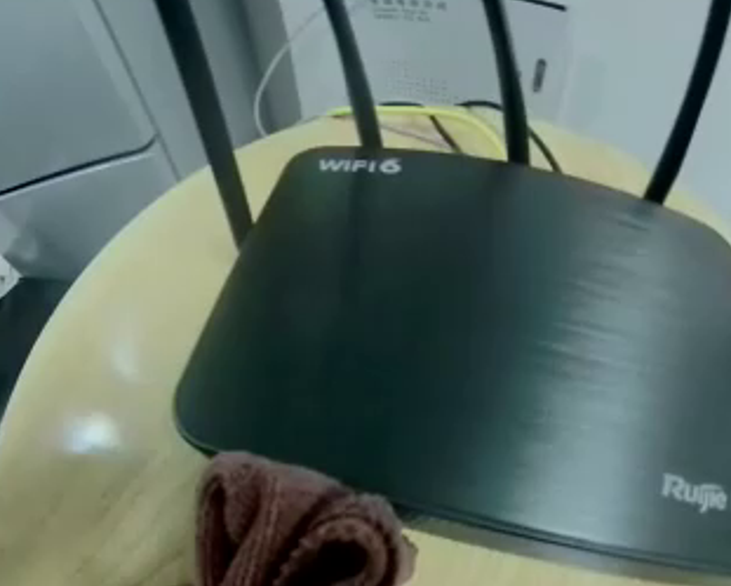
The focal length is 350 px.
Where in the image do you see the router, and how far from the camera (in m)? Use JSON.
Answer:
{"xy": [511, 368], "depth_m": 0.112}

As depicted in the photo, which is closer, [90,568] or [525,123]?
[90,568]

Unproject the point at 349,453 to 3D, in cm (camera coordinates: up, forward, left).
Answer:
(-4.3, 9.1, 0.3)

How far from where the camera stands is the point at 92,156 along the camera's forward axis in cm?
40.1

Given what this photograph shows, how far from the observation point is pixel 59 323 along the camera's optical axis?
174 millimetres

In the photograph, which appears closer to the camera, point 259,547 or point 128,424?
point 259,547

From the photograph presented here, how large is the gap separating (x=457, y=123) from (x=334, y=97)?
0.413 m

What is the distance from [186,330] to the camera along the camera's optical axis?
0.553ft

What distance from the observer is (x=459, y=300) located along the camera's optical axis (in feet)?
0.423

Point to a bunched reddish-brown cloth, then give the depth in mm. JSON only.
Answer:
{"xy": [287, 547], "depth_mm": 68}

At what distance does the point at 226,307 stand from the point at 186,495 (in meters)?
0.078

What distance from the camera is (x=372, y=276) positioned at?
13.5 cm

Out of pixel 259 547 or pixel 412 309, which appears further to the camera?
pixel 412 309

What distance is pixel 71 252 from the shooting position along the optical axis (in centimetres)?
53.0

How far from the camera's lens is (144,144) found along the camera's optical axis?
404 millimetres

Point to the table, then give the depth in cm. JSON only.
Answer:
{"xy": [90, 453], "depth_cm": 11.9}

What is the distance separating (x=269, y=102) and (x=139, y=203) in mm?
481

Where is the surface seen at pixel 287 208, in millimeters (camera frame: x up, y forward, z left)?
(39, 165, 34)

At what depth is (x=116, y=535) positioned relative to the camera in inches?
3.77

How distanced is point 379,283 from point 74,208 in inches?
22.65
